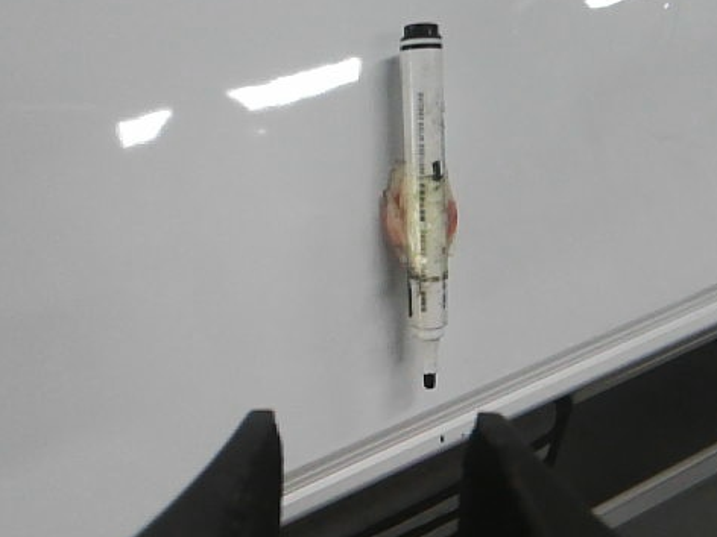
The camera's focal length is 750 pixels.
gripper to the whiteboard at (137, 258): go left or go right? Aligning the TCP with the whiteboard at (137, 258) requires a shift to the left.
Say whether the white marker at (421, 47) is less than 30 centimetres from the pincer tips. Yep
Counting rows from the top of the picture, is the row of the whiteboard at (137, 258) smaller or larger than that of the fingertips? The row number is smaller for the whiteboard at (137, 258).
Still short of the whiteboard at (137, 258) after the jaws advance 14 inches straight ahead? Nope
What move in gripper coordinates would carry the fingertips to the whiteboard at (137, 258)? In the end effector's own frame, reaching the whiteboard at (137, 258) takes a move of 8.2 centimetres left, 2.3 centimetres down and 15.2 centimetres forward.
